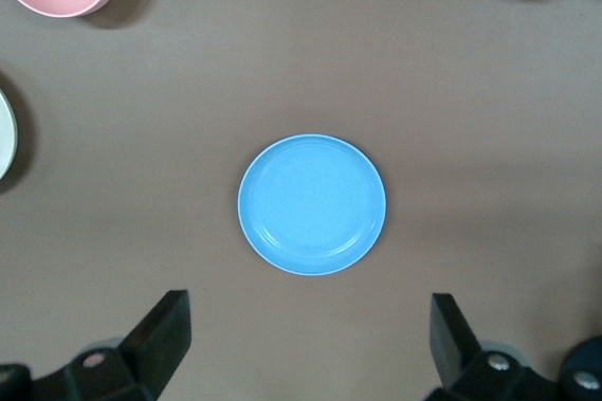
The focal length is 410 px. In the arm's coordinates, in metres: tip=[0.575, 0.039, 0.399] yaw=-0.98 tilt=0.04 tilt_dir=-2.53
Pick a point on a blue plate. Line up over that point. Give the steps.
Blue plate: pixel (311, 200)
Spot straight below the gripper: (329, 153)
Offset right in the picture ≈ -0.026 m
Offset up in the picture ≈ -0.066 m
Picture right, in the arm's axes = (cos(yaw), sin(yaw)) = (cos(-0.98), sin(-0.98)) = (0.557, -0.830)
Picture up, in the arm's axes = (-sin(yaw), cos(yaw)) = (0.830, 0.557)
Move = offset right · picture right + offset up · picture up = -0.026 · (0.557, -0.830) + (-0.066) · (0.830, 0.557) = (-0.069, -0.015) m
New position = tip + move = (0.575, 0.039) + (-0.069, -0.015) = (0.506, 0.024) m
Length of the move = √((-0.069)² + (-0.015)²) = 0.071 m
Lined up before moving (within 0.02 m)? 0.071 ≥ 0.02, so no
